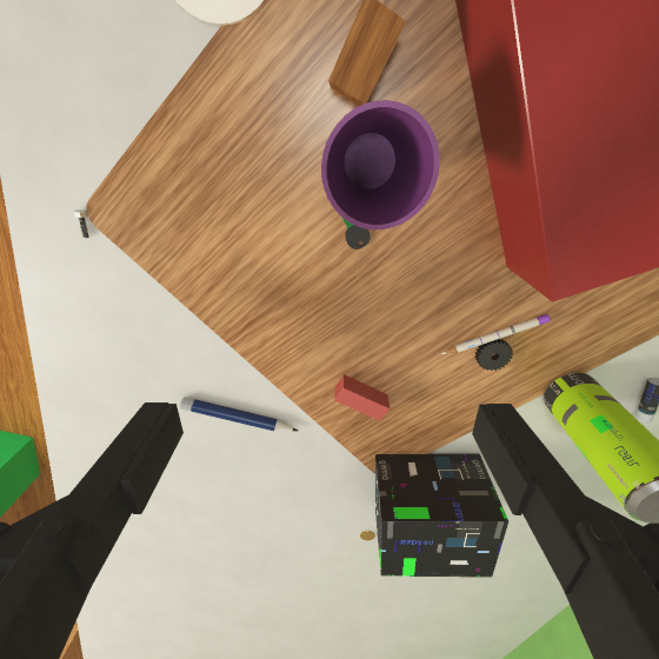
Q1. Operator here: in the gripper camera, should I jog up or down to aim at the bolt?
A1. up

Q2. The cup: how far in front of the fingers, along the direction the hand points (meters)? Number only.
A2. 0.216

Q3. What's the straight-line gap from fingertip to the gear (meters)? Number only.
A3. 0.291

Q4. Is the key on the gripper's line, within 0.014m?
A4. No

